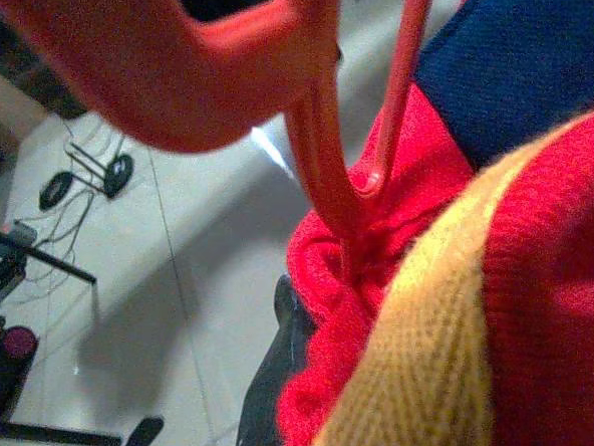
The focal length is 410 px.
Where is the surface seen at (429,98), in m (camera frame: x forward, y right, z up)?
(0.088, 0.029, 0.027)

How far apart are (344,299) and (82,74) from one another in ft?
0.17

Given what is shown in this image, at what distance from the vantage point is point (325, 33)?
0.06m

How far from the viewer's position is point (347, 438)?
2.08 inches

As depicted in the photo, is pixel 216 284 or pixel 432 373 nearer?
pixel 432 373

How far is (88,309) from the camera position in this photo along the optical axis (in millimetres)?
1224

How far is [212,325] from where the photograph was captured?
95.4 centimetres

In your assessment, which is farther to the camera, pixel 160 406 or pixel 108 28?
pixel 160 406

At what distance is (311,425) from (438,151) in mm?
59

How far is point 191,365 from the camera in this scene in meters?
0.93

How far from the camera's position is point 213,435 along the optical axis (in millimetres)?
829

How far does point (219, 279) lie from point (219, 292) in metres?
0.04

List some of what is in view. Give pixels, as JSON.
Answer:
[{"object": "thin red hanger", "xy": [320, 140]}]

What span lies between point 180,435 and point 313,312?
0.94m

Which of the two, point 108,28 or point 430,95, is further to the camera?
point 430,95

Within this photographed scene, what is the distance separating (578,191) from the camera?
0.163ft

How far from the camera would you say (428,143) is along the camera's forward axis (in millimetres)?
85

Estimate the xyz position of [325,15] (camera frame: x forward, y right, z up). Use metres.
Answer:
(0.054, 0.004, 0.027)
